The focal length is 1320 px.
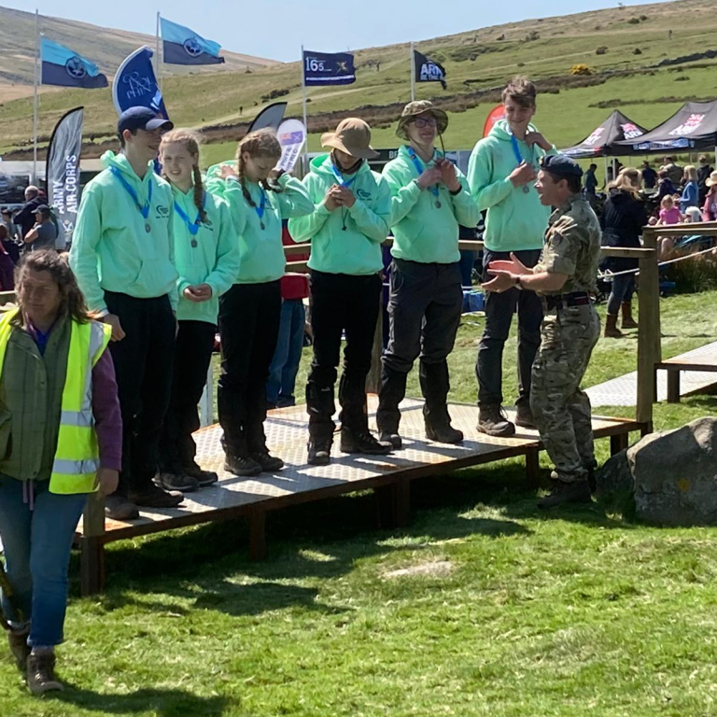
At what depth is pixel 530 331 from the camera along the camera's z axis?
27.3 ft

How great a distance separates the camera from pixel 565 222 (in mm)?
7074

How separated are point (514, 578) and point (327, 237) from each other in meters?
2.26

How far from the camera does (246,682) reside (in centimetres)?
508

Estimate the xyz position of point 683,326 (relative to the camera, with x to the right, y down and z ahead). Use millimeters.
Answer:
(3599, -356, 14656)

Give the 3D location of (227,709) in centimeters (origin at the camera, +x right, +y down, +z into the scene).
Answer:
(-47, 127, 480)

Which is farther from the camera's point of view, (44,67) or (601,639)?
(44,67)

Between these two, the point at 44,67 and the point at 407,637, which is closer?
the point at 407,637

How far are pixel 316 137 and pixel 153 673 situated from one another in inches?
2708

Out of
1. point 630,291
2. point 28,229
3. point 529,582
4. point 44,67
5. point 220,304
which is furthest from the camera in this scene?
point 44,67

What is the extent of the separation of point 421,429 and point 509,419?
0.59m

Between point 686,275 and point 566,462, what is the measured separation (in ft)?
35.5

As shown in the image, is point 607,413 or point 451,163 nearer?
point 451,163

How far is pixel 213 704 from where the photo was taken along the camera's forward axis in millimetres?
4855

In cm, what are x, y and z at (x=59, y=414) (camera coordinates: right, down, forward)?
(-111, 21, 493)

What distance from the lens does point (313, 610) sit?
19.5 ft

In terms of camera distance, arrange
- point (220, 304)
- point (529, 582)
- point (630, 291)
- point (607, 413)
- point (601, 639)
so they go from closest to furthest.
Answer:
point (601, 639)
point (529, 582)
point (220, 304)
point (607, 413)
point (630, 291)

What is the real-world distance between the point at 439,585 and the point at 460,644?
804mm

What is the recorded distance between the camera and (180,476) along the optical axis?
23.3ft

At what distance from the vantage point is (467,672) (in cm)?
498

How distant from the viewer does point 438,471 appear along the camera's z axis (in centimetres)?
771

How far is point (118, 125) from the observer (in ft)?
21.5

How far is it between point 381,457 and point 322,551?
996 mm
